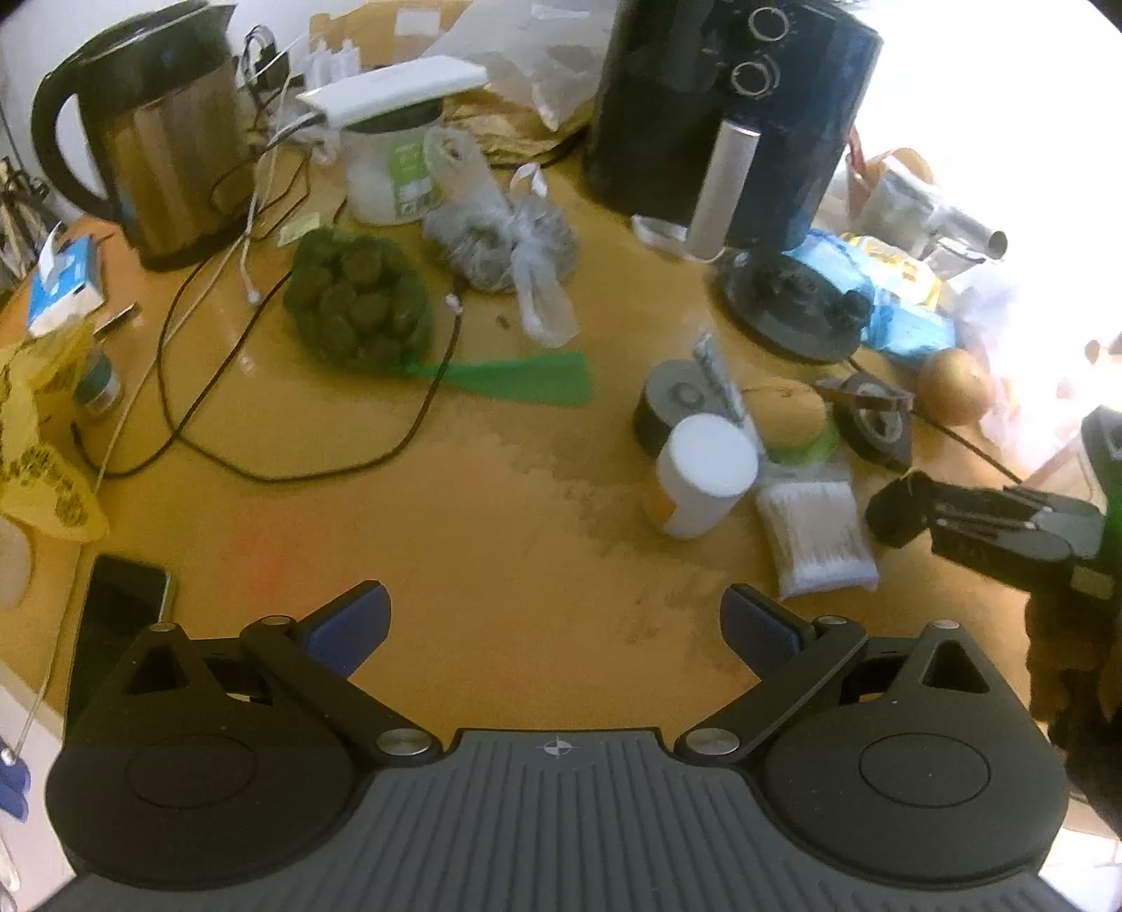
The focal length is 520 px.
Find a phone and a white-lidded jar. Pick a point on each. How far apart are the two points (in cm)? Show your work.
Phone: pixel (130, 593), depth: about 21.6 cm
White-lidded jar: pixel (707, 466), depth: about 25.2 cm
Difference across the image: about 33.2 cm
Depth difference = 25.2 - 21.6 = 3.6 cm
Distance = sqrt(difference across the image^2 + depth difference^2) = sqrt(33.2^2 + 3.6^2) = 33.4 cm
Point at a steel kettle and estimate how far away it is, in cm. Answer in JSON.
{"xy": [158, 182], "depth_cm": 29.2}
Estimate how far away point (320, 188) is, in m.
0.444
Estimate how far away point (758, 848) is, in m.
0.038
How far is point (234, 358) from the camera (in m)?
0.324
